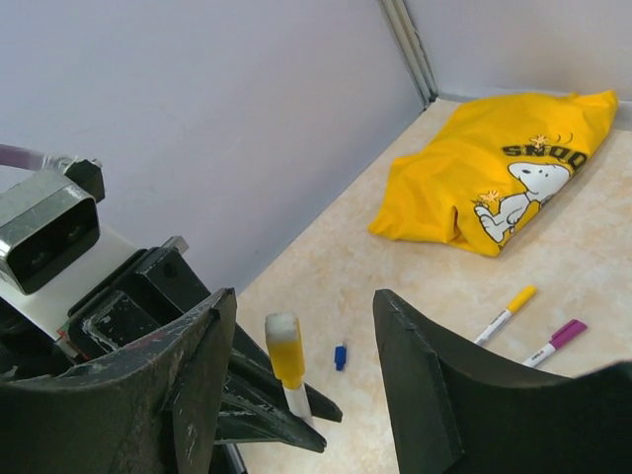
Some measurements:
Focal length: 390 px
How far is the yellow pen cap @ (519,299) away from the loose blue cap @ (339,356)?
The loose blue cap @ (339,356) lies at a distance from the yellow pen cap @ (519,299) of about 24.5 cm.
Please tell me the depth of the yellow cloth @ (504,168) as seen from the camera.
In camera coordinates, the yellow cloth @ (504,168) has a depth of 51.7 cm.
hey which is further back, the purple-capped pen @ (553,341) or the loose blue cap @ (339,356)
In terms of distance to the camera, between the purple-capped pen @ (553,341) and the loose blue cap @ (339,356) the larger belongs to the loose blue cap.
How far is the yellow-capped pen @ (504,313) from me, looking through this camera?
The yellow-capped pen @ (504,313) is at a depth of 45.8 cm.
